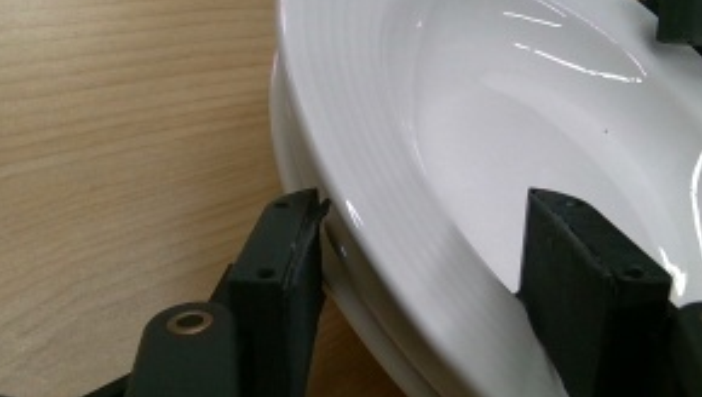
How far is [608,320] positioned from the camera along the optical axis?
67 mm

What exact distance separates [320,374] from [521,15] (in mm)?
141

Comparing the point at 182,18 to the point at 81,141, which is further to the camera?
the point at 182,18

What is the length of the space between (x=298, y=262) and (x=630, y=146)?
0.174 meters

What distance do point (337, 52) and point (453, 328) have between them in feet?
0.186

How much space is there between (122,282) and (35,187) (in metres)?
0.033

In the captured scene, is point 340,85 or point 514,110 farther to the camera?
point 514,110

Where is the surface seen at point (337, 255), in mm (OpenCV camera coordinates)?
(-2, 10, 92)

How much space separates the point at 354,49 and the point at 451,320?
0.189 ft

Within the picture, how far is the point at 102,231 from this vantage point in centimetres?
13.6

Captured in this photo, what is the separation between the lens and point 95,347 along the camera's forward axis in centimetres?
12.0

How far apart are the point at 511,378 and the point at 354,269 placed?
1.19 inches

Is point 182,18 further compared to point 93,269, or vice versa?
point 182,18

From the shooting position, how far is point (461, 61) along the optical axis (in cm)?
17.8

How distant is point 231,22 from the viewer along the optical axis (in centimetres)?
19.8

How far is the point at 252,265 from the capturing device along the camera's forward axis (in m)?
0.072

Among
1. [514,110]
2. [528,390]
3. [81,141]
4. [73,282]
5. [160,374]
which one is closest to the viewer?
[160,374]

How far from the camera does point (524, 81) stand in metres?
0.190

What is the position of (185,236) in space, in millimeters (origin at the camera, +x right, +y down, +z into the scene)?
(-44, 10, 144)

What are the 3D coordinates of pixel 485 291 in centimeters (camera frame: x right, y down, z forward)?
(2.3, 1.6, 9.0)

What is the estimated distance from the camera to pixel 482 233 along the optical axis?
0.148 meters

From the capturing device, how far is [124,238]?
137mm

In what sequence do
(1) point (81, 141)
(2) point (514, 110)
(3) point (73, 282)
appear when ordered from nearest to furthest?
(3) point (73, 282), (1) point (81, 141), (2) point (514, 110)
